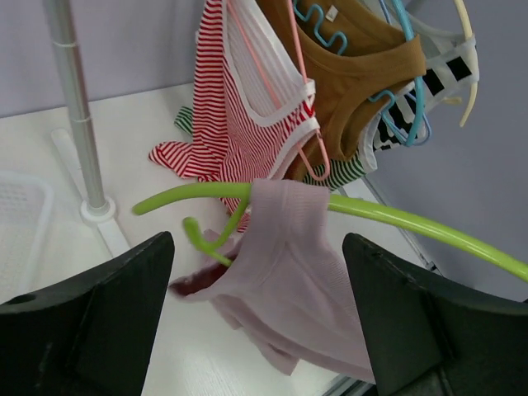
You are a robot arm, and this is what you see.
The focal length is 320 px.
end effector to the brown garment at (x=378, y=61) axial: 28.8 cm
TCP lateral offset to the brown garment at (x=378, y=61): right by 13.3 cm
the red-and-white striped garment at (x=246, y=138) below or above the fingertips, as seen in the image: above
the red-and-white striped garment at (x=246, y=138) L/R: left
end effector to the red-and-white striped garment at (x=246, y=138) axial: 32.2 cm
